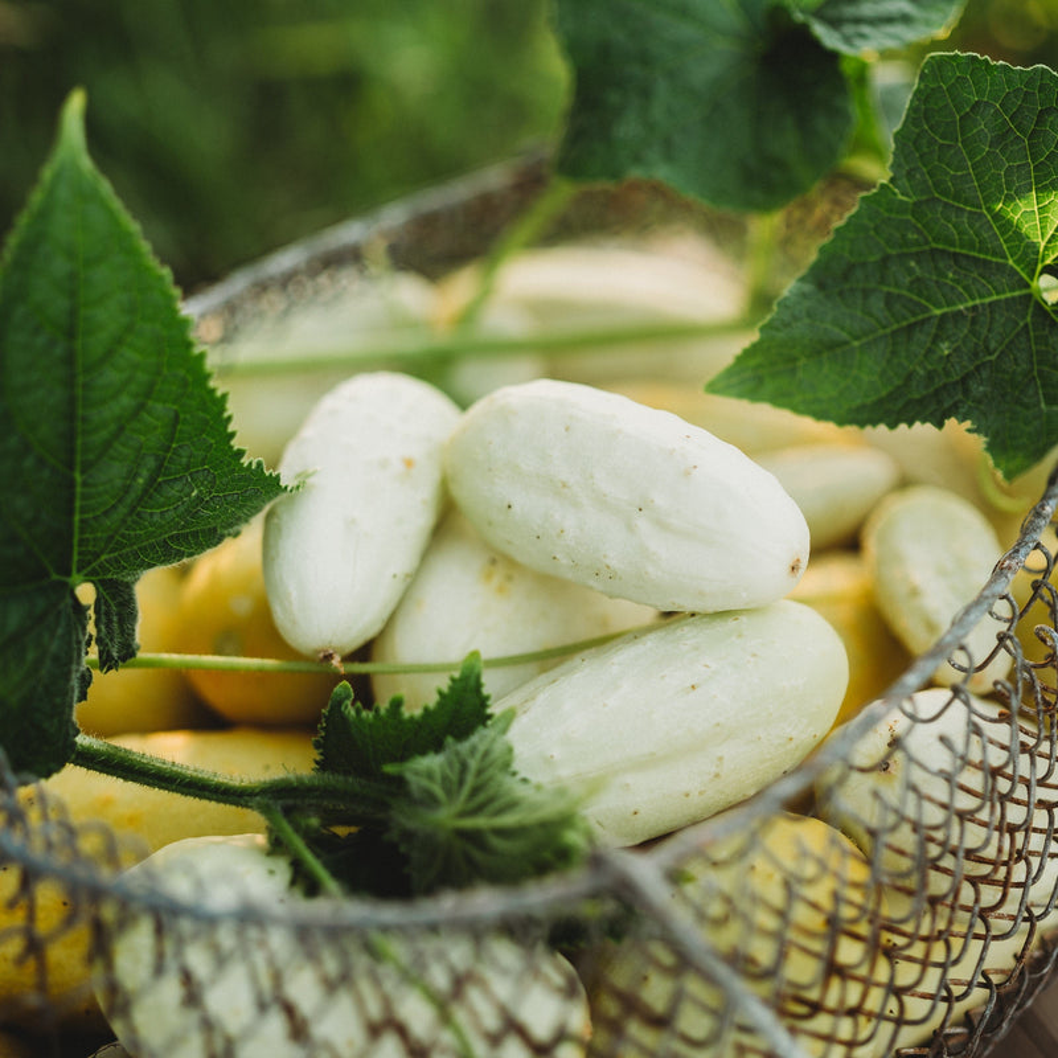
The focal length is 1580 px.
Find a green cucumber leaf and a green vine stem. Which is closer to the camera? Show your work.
Green cucumber leaf: at (483, 816), depth ≈ 37.2 cm
Green vine stem: at (357, 668), depth ≈ 43.8 cm
Depths: 37.2 < 43.8
Closer: green cucumber leaf
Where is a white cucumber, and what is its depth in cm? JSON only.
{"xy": [624, 499], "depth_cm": 42.0}
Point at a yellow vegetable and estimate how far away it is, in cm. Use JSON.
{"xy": [244, 634], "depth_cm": 47.7}
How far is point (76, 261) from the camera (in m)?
0.35
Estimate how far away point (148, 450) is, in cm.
38.9
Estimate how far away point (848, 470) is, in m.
0.52
